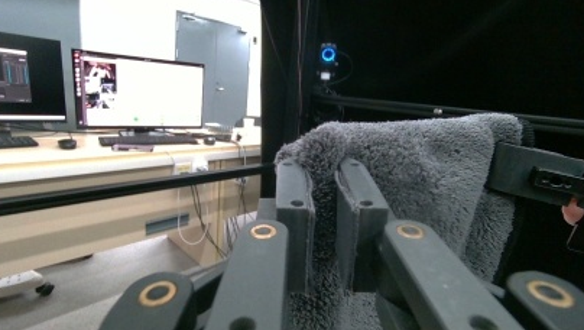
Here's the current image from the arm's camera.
Operator: Give the range difference of the point at (54, 25) relative to the point at (12, 232). Round it. Say it as you would aloud.
Robot: forty centimetres
Operator: Give the range difference of the point at (55, 99) relative to the point at (419, 94). Round it. Say it as you would aloud.
Robot: twenty-one centimetres
Operator: How far into the scene is the point at (18, 322), counting from the camera? Round it. Say it as you would aloud.
Robot: one hundred twenty-nine centimetres
Operator: How far from the camera would you say the point at (203, 165) is? Round it. Say it as you would aloud.
Robot: one hundred fifty centimetres
Operator: Camera-to-point at (299, 55) range? Round it. Say it as you would aloud.
Robot: one hundred thirty-six centimetres
Operator: I'm wondering how far the point at (299, 55) is from the point at (419, 94). Round it. Say it as you would aloud.
Robot: fifty-two centimetres
